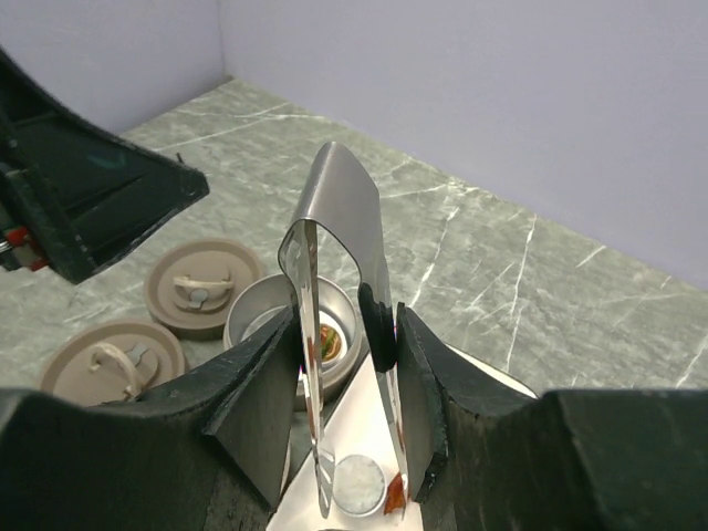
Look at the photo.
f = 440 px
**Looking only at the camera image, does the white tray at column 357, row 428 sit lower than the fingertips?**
Yes.

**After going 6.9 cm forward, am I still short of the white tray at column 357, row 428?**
No.

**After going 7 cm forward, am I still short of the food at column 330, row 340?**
Yes.

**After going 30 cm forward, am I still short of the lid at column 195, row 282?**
No.

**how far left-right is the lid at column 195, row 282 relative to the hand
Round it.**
Left: 15 cm.

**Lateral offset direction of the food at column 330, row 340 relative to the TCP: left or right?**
Left.

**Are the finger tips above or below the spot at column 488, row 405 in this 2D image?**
Above.

